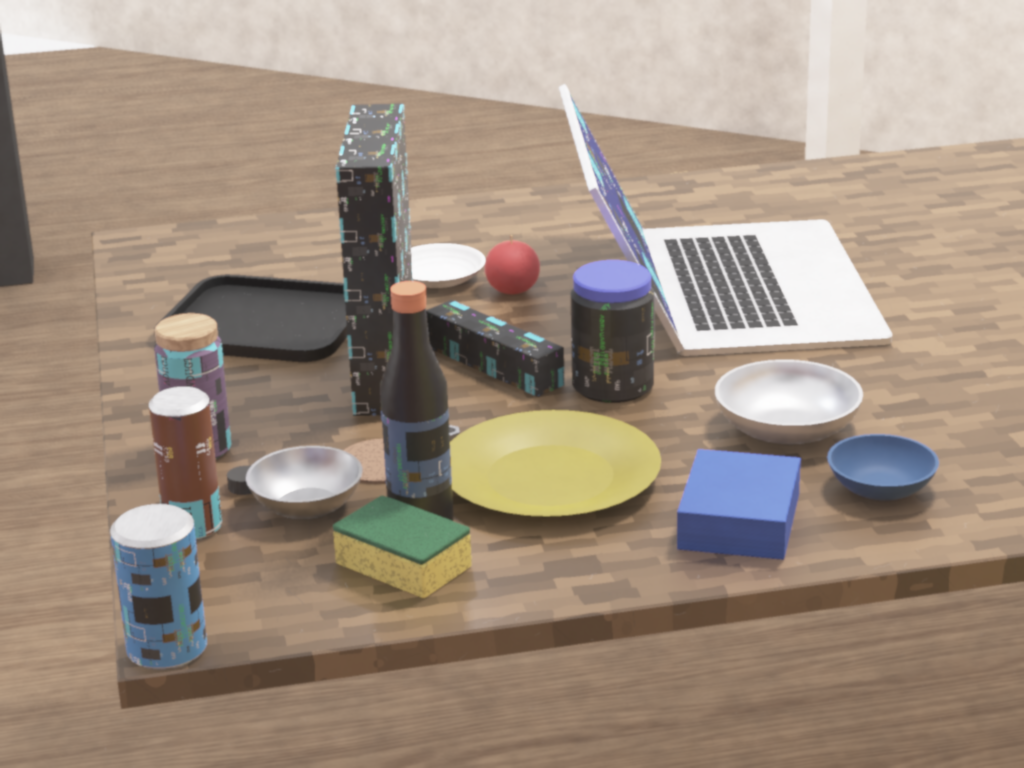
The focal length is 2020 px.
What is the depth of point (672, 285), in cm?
229.1
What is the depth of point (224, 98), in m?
5.73
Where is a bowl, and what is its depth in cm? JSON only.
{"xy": [304, 480], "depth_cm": 191.1}
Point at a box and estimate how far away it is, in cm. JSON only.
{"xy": [739, 504], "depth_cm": 178.4}
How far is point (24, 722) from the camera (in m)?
3.05
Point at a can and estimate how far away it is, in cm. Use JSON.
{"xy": [159, 586], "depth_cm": 160.9}
